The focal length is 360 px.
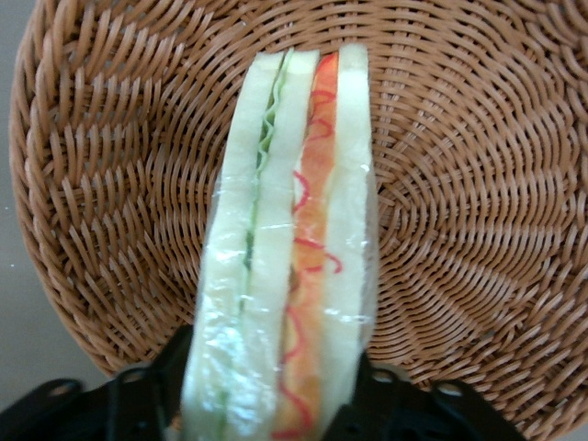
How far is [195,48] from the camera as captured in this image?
0.16 meters

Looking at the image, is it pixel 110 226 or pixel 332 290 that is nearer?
pixel 332 290

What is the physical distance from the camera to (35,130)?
134 mm

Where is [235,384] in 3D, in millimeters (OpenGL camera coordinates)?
(-18, -48, -107)

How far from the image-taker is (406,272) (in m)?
0.20

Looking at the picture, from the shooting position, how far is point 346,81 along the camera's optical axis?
132mm

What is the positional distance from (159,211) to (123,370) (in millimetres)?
94

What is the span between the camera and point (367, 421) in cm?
8.6

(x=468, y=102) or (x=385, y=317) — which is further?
(x=385, y=317)

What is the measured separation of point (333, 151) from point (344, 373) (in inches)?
2.89

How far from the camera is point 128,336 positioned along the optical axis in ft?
0.60

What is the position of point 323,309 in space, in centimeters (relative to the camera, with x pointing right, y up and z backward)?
(0.9, -2.7, -11.3)

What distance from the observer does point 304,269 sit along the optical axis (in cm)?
11.5

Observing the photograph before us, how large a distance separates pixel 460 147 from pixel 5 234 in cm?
25.7

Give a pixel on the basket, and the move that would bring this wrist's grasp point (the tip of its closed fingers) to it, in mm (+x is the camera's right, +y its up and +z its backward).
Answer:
(477, 184), offset (102, 73, -14)

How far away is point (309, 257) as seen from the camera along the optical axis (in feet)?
0.38

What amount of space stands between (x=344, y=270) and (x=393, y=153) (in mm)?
82

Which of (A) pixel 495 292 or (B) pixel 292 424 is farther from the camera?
(A) pixel 495 292

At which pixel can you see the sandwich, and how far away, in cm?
[270, 395], 10.6 cm
